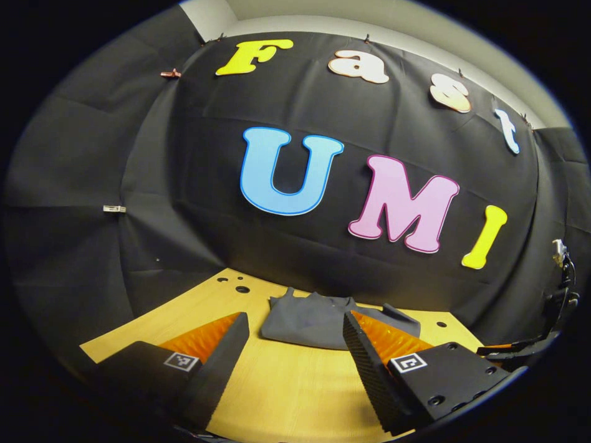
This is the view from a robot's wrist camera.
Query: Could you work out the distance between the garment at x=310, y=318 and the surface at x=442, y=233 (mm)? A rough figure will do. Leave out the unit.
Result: 570
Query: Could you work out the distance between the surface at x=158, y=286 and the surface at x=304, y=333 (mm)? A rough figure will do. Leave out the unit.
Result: 642
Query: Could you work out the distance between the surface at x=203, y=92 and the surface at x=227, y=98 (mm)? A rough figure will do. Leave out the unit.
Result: 145
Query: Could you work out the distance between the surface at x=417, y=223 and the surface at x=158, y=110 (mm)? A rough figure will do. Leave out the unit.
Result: 1125
